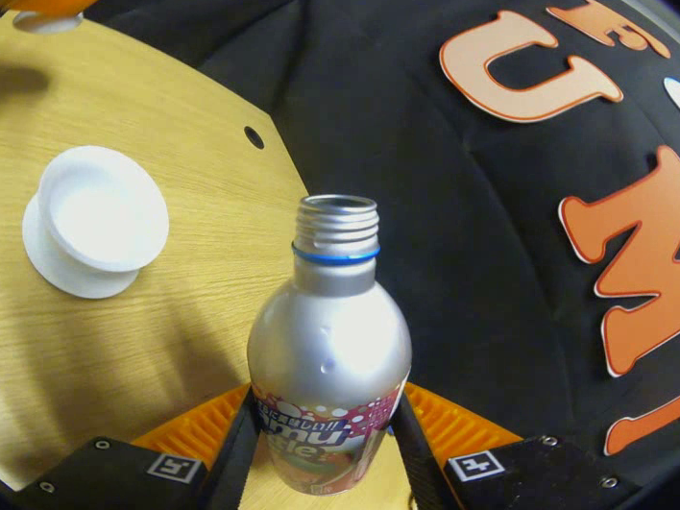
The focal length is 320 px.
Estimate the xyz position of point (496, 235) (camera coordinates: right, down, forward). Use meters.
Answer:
(0.222, -0.030, 0.400)

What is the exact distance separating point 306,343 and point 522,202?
0.417 metres

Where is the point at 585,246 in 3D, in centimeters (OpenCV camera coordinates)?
(34.4, -1.2, 33.1)

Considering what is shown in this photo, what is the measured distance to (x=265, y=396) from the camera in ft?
0.292

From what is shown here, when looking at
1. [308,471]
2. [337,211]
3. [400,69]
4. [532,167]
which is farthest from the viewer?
[400,69]

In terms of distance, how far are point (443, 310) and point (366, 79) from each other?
0.465 meters

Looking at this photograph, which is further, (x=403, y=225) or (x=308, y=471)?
(x=403, y=225)

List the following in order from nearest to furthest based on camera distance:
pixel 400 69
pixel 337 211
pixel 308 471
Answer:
pixel 337 211
pixel 308 471
pixel 400 69

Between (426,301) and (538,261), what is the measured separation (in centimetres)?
18.1

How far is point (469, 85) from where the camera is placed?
1.323 ft

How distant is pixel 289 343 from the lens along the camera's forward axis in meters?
0.083

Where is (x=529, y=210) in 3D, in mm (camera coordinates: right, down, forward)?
(269, -69, 374)

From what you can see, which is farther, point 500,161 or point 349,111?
point 349,111

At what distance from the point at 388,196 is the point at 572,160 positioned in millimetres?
305

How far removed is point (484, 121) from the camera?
1.295 feet

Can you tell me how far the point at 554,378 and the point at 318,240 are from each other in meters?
0.476

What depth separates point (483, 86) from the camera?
39.3 cm

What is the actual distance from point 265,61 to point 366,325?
25.10 inches

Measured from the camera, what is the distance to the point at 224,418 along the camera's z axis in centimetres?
9.3

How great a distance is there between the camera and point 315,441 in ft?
0.292

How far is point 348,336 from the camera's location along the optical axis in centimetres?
8.3

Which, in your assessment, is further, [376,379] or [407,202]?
[407,202]

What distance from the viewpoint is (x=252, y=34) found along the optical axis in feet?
1.452
